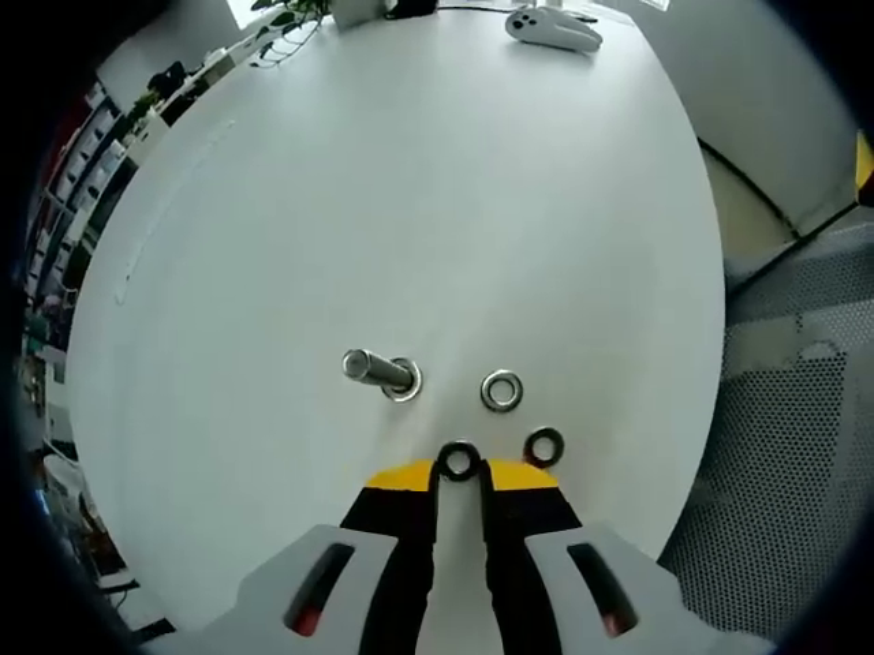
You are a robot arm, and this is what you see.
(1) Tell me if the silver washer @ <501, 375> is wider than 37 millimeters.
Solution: No
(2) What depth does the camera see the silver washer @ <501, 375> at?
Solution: 13.4 centimeters
